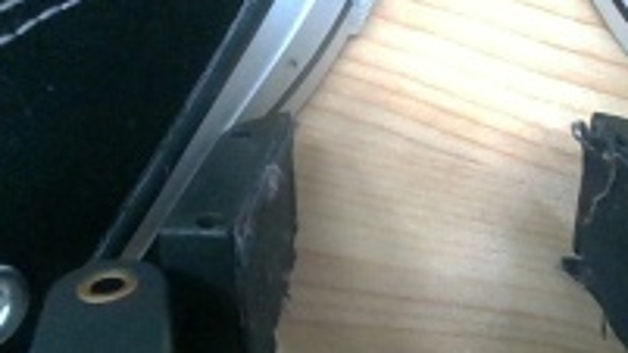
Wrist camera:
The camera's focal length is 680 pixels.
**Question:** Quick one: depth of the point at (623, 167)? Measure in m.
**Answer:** about 0.078 m

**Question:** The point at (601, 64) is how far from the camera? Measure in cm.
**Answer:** about 12.2 cm

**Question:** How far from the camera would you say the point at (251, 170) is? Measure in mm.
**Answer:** about 80 mm

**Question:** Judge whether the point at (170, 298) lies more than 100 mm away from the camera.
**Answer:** nope

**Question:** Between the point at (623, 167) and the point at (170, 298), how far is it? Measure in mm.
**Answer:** about 53 mm

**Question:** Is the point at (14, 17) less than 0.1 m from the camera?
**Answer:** yep

